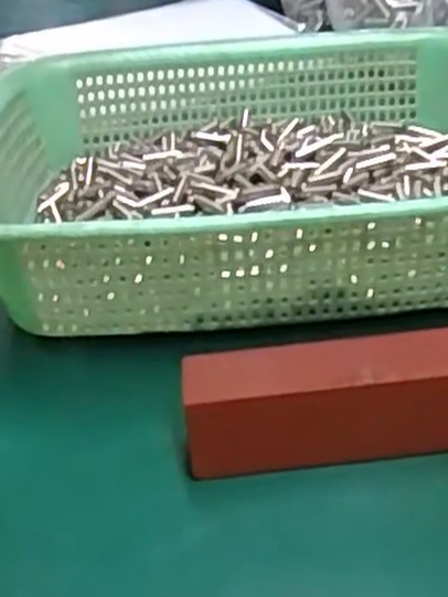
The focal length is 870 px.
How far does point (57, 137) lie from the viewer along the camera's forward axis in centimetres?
52.8

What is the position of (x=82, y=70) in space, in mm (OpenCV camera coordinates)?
(-85, -137, 514)

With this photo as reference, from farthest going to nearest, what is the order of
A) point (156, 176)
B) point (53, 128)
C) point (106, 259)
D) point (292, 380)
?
point (53, 128) > point (156, 176) > point (106, 259) > point (292, 380)

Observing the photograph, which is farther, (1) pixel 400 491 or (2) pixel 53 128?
(2) pixel 53 128

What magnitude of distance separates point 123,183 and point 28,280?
116mm

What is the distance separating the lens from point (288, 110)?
1.761 feet

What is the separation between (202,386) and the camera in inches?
12.63

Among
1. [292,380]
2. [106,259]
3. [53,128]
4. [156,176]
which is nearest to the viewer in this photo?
[292,380]

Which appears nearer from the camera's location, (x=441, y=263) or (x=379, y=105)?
(x=441, y=263)

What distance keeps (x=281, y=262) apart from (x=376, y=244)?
0.04 m

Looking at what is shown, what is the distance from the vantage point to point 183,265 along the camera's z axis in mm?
364

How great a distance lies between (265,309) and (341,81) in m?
0.20

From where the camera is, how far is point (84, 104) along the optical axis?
1.714 feet

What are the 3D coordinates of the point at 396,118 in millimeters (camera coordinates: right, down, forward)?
(108, -112, 532)

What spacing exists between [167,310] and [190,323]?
0.01 meters

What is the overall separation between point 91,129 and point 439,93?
0.21m

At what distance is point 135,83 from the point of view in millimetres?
522

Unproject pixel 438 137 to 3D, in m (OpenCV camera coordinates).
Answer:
(0.130, -0.097, 0.514)

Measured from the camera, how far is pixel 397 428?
32.9cm

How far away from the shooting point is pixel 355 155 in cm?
45.4

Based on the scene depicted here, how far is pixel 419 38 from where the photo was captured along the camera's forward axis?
1.678 ft

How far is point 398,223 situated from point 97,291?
0.425 feet

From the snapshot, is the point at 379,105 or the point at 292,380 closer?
the point at 292,380
